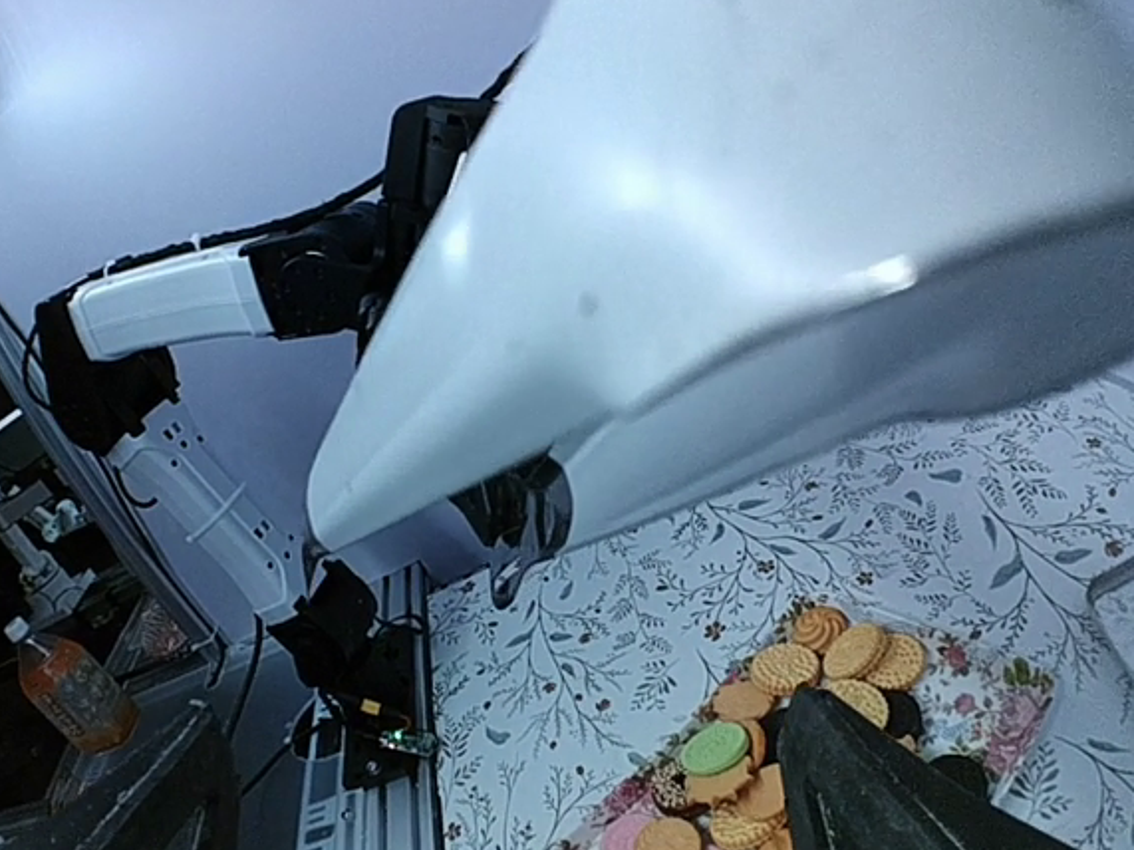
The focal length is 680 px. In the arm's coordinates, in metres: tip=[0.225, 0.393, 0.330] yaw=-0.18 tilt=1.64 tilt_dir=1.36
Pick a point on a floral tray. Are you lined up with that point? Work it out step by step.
Floral tray: at (986, 704)
Where the gripper would land, going straight down: below the image
Error right in the image ~ 0.181 m
Error up in the image ~ 0.155 m
Image right, in the arm's axes = (cos(yaw), sin(yaw)) = (cos(-0.18), sin(-0.18)) = (0.984, -0.179)
Image up, in the arm's axes = (-sin(yaw), cos(yaw)) = (0.179, 0.984)
Move = error right * image right + error up * image up = 0.181 * (0.984, -0.179) + 0.155 * (0.179, 0.984) = (0.206, 0.120) m
Goal = tip + move = (0.225, 0.393) + (0.206, 0.120) = (0.431, 0.513) m
Distance to move = sqrt(0.206**2 + 0.120**2) = 0.238 m
Lined up (within 0.02 m)? 0.238 >= 0.02, so no
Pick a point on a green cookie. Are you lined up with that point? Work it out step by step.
Green cookie: at (721, 743)
Where the gripper would land, going straight down: below the image
Error right in the image ~ 0.017 m
Error up in the image ~ 0.197 m
Image right, in the arm's axes = (cos(yaw), sin(yaw)) = (cos(-0.18), sin(-0.18)) = (0.984, -0.179)
Image up, in the arm's axes = (-sin(yaw), cos(yaw)) = (0.179, 0.984)
Move = error right * image right + error up * image up = 0.017 * (0.984, -0.179) + 0.197 * (0.179, 0.984) = (0.052, 0.191) m
Goal = tip + move = (0.225, 0.393) + (0.052, 0.191) = (0.277, 0.584) m
Distance to move = sqrt(0.052**2 + 0.191**2) = 0.198 m
Lined up (within 0.02 m)? 0.198 >= 0.02, so no
